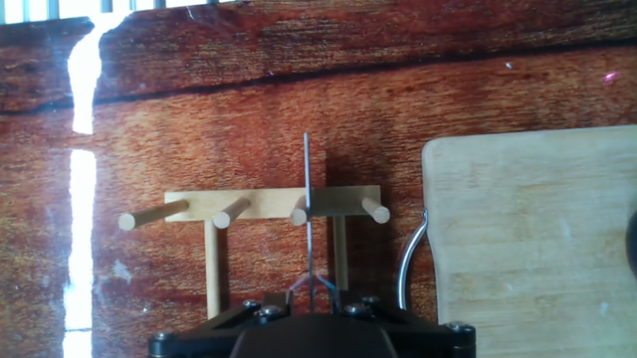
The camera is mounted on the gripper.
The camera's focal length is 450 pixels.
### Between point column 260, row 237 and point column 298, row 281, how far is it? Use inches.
I'd say 1.7 inches.

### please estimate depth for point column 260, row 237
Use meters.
Approximately 0.342 meters.

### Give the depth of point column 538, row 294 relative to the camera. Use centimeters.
Point column 538, row 294 sits about 32.8 centimeters away.

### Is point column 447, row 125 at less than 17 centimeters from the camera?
nope

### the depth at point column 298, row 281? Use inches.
Looks like 13.4 inches.

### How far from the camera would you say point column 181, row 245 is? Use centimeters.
About 34.0 centimeters from the camera.

